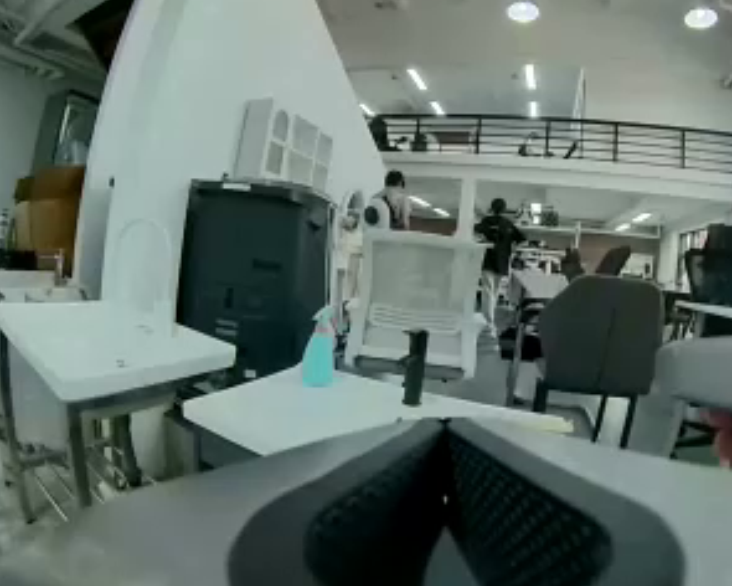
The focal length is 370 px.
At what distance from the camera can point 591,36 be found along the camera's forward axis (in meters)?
4.425

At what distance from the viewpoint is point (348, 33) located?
6182 millimetres

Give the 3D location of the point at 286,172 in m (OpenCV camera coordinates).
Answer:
(-0.685, -0.989, 3.043)

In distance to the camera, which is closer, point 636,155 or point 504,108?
point 636,155

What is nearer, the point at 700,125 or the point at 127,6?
the point at 127,6

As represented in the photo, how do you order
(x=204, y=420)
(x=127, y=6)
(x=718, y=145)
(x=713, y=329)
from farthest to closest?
(x=718, y=145), (x=127, y=6), (x=713, y=329), (x=204, y=420)

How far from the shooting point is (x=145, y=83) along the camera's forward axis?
1299 mm

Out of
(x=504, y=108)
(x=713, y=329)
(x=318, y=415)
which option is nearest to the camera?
(x=318, y=415)

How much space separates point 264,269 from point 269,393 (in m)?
0.755

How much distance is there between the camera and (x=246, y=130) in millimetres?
2809

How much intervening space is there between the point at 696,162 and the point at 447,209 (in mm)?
4371

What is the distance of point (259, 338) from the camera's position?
1.532 m

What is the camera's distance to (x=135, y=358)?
86.8cm

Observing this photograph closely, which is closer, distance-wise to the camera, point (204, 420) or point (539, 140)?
point (204, 420)

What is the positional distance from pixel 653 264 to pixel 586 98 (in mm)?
3337

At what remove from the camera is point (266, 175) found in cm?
284.5

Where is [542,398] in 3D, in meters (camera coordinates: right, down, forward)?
(0.605, 0.390, 1.233)

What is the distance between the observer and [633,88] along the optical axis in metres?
4.363

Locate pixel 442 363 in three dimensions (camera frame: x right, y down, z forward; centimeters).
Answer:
(27.1, 25.9, 133.8)

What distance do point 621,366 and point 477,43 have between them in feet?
20.760

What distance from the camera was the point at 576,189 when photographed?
5.071 metres

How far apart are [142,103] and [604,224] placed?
7241 mm

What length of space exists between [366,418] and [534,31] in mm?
6711
